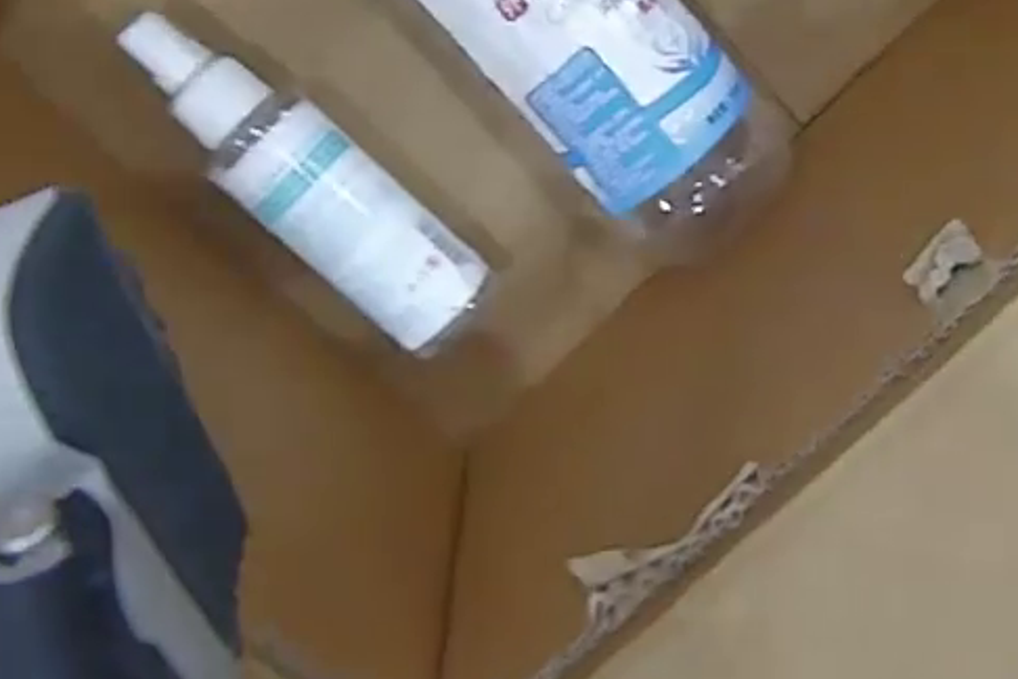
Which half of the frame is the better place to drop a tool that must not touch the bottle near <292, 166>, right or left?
right

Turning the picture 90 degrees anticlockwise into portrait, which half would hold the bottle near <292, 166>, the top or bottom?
bottom

